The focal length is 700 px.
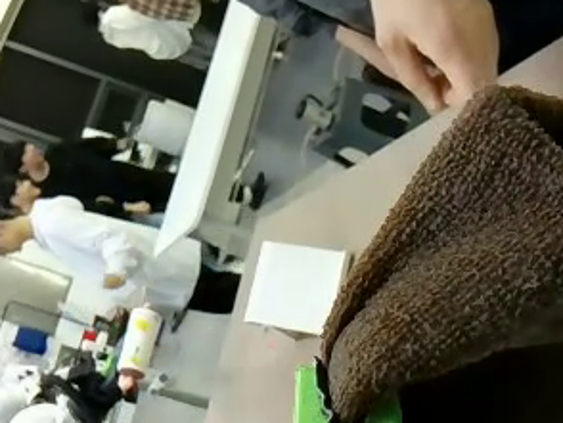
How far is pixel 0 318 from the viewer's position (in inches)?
213.34

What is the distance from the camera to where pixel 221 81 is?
7.469ft

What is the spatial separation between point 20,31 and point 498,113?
251.80 inches

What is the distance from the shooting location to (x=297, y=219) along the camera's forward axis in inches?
42.58

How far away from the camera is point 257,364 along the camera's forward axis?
1.047 m

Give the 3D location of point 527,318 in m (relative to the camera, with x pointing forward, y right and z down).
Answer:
(0.114, 0.042, 0.018)

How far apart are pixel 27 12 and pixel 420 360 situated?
6.473 metres

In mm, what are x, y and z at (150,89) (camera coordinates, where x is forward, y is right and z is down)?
(6233, -1184, -1122)

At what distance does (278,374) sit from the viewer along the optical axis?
94.4cm

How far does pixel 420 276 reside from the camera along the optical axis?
0.407 feet

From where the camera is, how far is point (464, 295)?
0.117 meters

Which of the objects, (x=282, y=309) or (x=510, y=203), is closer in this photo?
(x=510, y=203)

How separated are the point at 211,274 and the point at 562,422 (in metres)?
2.542

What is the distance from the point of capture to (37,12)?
5.916 m

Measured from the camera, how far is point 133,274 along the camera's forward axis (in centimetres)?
241.0

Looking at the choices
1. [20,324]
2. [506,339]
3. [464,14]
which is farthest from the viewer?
[20,324]

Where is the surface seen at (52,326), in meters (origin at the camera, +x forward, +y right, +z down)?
(5.630, -1.917, 0.978)

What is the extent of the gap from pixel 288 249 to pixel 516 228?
2.443 ft

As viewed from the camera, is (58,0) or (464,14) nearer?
(464,14)

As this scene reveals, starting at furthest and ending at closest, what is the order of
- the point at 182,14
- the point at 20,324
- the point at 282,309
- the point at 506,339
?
the point at 20,324
the point at 182,14
the point at 282,309
the point at 506,339

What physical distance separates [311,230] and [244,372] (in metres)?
0.255

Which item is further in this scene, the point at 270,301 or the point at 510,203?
the point at 270,301

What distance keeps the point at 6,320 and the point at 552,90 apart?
18.260ft
